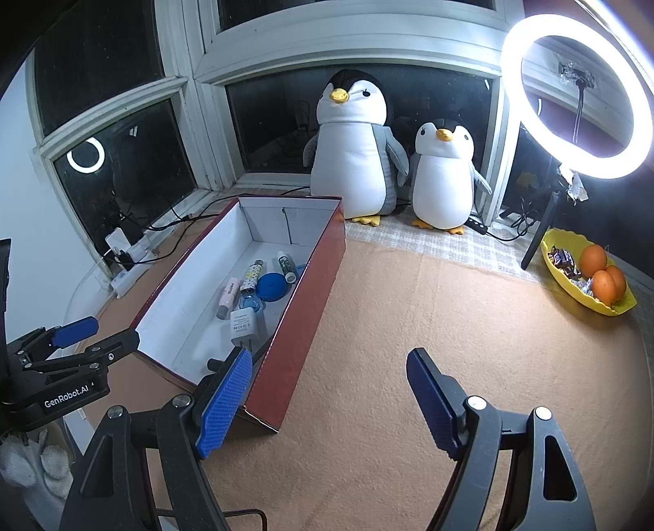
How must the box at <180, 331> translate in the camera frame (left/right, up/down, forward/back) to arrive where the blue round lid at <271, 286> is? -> Right: 13.1 centimeters, up: 6.5 centimeters, forward: 5.2 centimeters
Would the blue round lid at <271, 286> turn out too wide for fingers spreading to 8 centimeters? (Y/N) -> N
